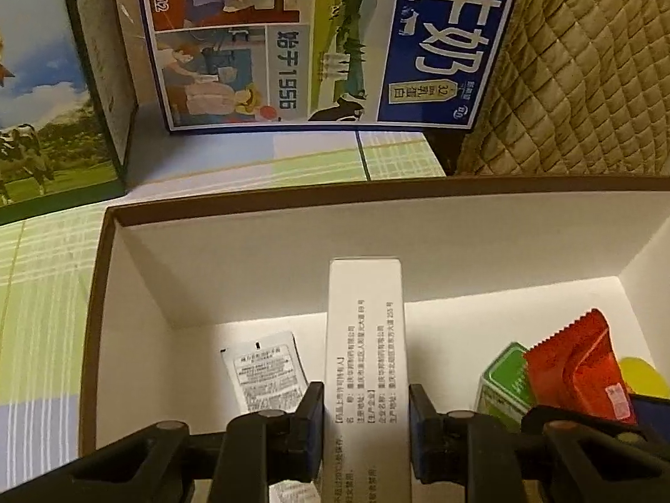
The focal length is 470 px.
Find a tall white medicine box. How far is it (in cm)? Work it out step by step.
Pixel: (365, 360)
Opposite edges: (325, 390), (408, 388)
Size in the image = sqrt((408 - 325)^2 + (390 - 388)^2) = 83 px
Physical size ≈ 2.5 cm
Depth = focal length * physical size / size in the image = 470 * 2.5 / 83 = 14.2 cm
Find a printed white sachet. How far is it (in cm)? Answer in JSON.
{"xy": [265, 378], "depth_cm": 27.1}
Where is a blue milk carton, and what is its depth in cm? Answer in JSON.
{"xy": [330, 3], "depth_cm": 29.1}
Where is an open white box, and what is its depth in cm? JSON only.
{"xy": [444, 247], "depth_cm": 25.7}
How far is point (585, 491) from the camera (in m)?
0.065
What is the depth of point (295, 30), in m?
0.306
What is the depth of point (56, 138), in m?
0.265
